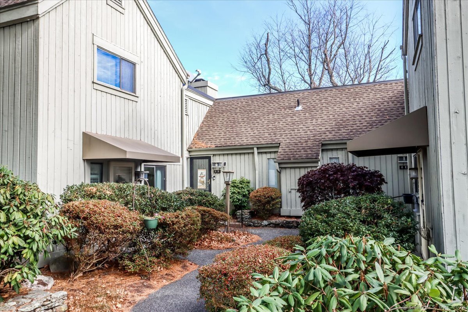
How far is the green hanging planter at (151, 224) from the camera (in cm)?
598.8
